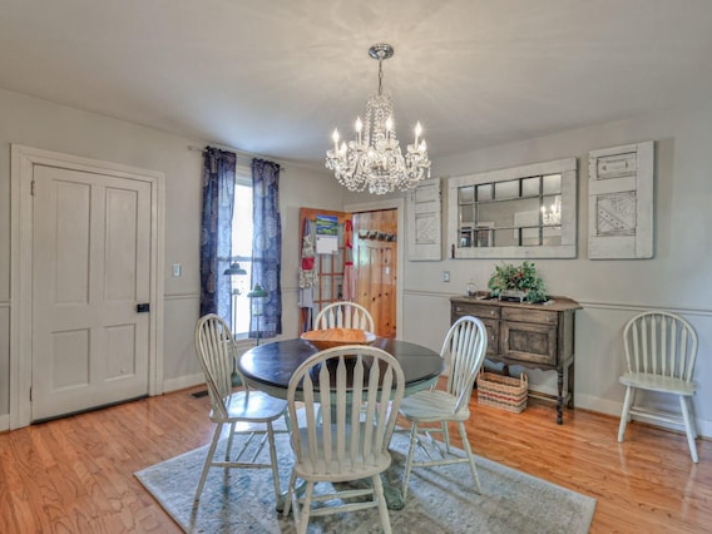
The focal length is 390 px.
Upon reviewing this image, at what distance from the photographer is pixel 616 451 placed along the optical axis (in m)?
2.63

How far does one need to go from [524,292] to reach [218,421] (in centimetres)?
271

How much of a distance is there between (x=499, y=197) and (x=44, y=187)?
3979 millimetres

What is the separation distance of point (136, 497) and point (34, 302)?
6.15 ft

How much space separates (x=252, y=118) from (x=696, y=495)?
3.94m

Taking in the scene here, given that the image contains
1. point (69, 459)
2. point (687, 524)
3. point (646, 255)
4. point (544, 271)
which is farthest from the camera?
point (544, 271)

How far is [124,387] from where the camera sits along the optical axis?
3.57 m

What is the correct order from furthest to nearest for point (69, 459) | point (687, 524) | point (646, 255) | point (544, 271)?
point (544, 271)
point (646, 255)
point (69, 459)
point (687, 524)

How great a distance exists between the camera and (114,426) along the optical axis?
3.06m

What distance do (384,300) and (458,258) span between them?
6.99 ft

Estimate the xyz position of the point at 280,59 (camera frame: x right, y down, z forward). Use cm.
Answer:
(-45, -124, 234)

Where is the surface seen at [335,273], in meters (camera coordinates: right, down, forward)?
(-0.27, 0.09, 5.21)

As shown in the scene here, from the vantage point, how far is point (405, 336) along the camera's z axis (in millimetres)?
4674

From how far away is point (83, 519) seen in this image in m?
1.97

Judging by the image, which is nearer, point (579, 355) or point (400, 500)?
point (400, 500)

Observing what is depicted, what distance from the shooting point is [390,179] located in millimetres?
2461

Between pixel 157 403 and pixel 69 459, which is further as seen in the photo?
pixel 157 403

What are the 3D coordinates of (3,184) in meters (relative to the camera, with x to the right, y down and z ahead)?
(-2.58, -0.60, 2.94)

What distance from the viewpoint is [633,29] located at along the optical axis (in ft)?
6.41

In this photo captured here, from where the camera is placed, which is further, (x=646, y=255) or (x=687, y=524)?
(x=646, y=255)

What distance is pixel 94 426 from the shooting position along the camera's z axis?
307 cm

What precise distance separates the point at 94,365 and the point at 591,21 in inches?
168

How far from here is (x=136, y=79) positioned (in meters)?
2.66
